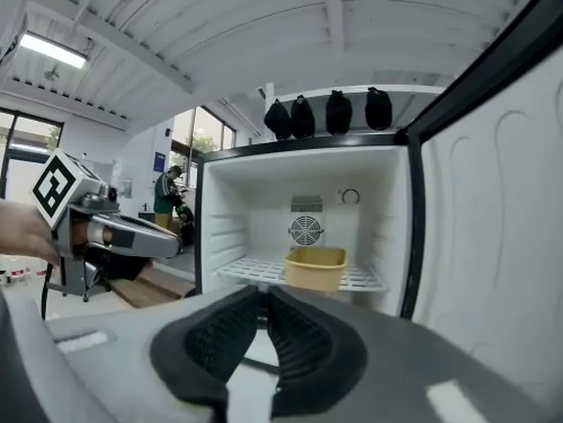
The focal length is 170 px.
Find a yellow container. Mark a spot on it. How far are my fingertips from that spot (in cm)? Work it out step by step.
Where the fingertips would meet: pixel (252, 279), depth ≈ 10.7 cm
Yellow container: pixel (316, 267), depth ≈ 26.5 cm
Forward = object depth − fingertip depth = 26.5 − 10.7 = 15.8 cm
Right of the fingertips ≈ 9.6 cm
Down from the fingertips ≈ 6.0 cm
Distance = √(forward² + right² + down²) = √(15.8² + 9.6² + 6.0²) = 19.4 cm
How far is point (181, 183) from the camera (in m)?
4.245
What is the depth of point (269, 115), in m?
0.942
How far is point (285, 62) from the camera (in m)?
1.610
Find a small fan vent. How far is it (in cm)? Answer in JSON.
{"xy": [307, 229], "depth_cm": 45.9}
